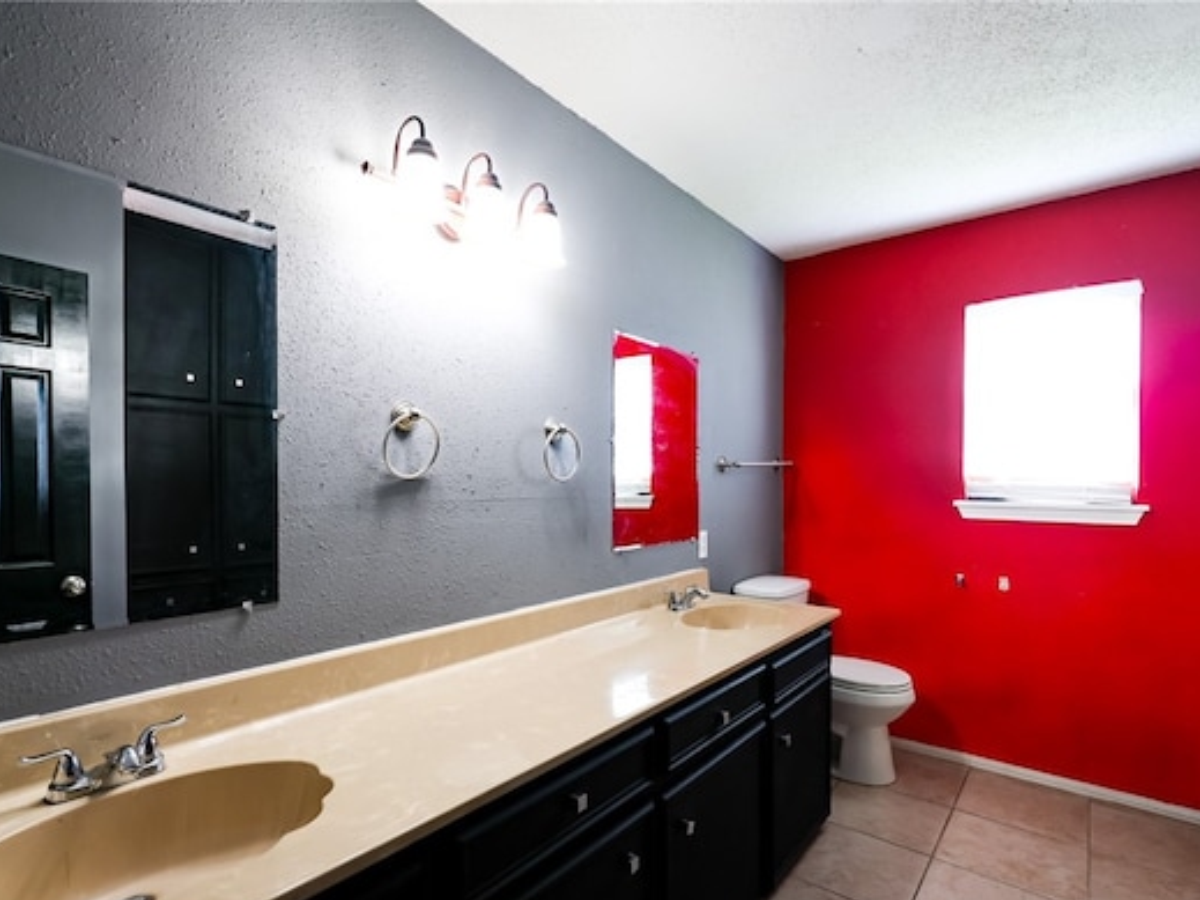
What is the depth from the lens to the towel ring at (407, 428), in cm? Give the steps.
Opposite edges: (408, 404), (408, 482)
Actual span across the line of sight ≈ 18.7 cm
Apparent span = 482 − 404 = 78 px
Focal length ≈ 620 px
Distance from the camera = focal length × actual span / apparent span = 620 × 18.7 / 78 = 148.6 cm
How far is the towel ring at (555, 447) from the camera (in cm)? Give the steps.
Opposite edges: (563, 423), (559, 483)
Actual span across the line of sight ≈ 18.4 cm
Apparent span = √((563 − 559)² + (483 − 423)²) = 60 px
Distance from the camera = focal length × actual span / apparent span = 620 × 18.4 / 60 = 190.1 cm
